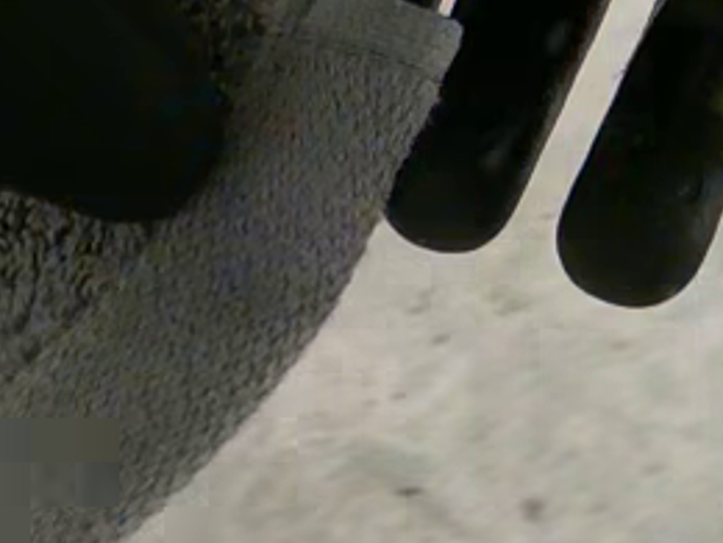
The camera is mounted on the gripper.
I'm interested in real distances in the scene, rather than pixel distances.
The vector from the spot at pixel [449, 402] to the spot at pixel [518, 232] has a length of 11.1 centimeters.
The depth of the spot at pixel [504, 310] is 59.9 centimeters.
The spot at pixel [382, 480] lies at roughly 55.0 centimeters from the camera.
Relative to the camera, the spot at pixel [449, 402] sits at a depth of 57.2 centimeters.
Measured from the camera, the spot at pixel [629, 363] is 59.6 centimeters away.
